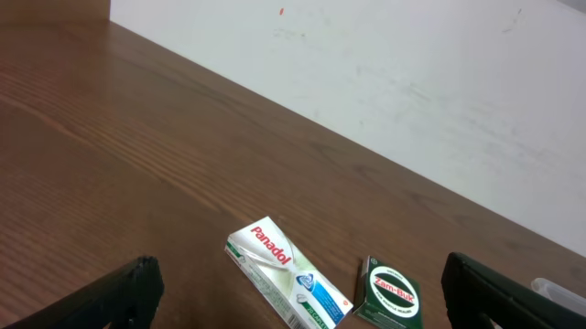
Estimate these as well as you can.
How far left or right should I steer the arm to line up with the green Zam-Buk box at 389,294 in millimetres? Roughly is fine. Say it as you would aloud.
Right by ninety-four millimetres
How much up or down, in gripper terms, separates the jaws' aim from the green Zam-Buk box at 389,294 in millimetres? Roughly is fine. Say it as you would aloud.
Down by one hundred seventy-two millimetres
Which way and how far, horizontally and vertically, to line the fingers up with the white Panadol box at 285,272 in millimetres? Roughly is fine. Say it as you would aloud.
Left by eight millimetres; down by one hundred twenty-eight millimetres
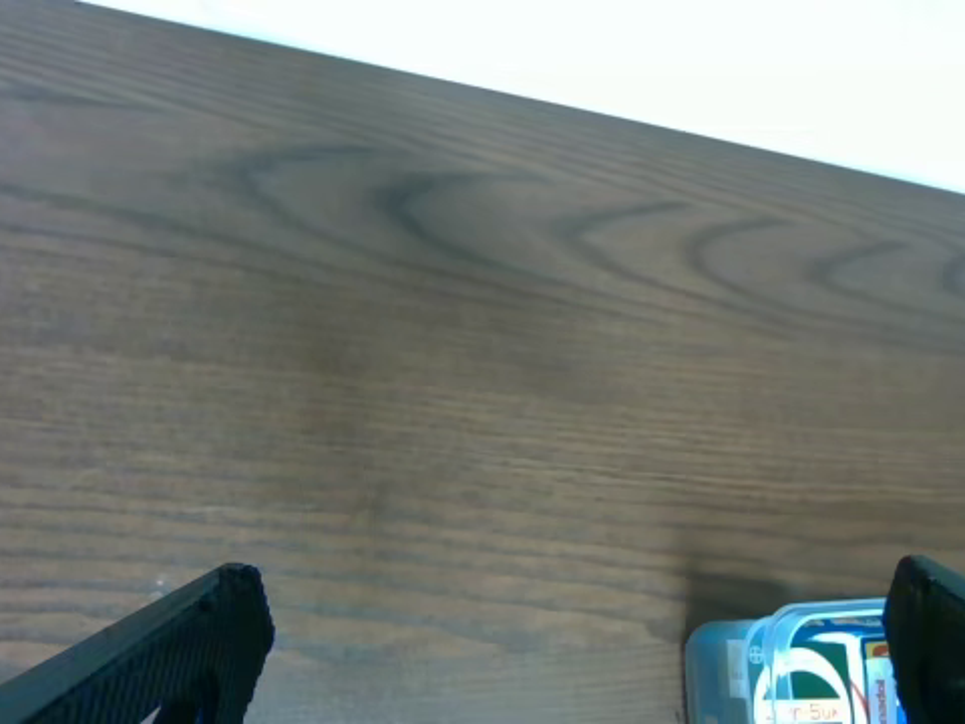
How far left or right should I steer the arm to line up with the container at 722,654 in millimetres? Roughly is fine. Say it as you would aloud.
Right by eighty millimetres
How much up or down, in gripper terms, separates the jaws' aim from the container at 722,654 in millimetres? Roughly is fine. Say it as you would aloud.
Down by one hundred ninety-eight millimetres
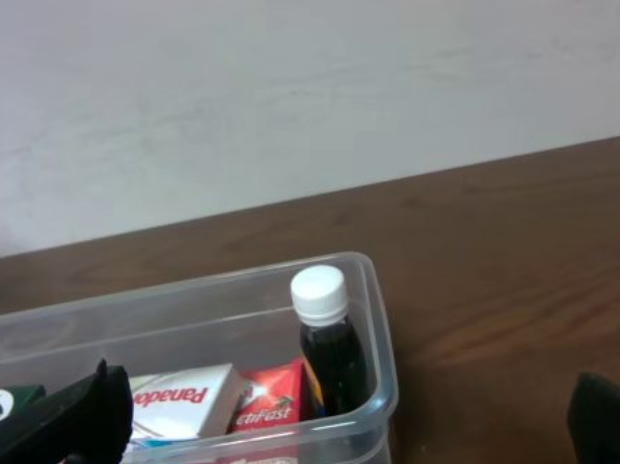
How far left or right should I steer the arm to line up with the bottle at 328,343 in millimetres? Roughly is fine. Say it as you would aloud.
Left by eleven millimetres
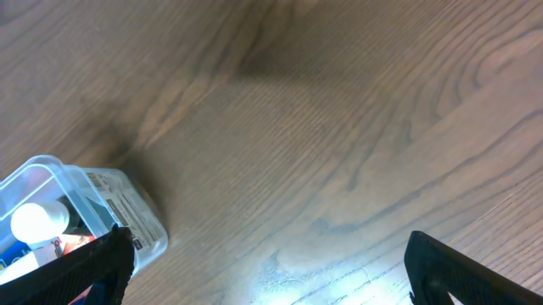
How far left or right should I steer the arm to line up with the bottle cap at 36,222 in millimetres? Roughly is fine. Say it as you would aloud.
Left by one hundred seventy-one millimetres
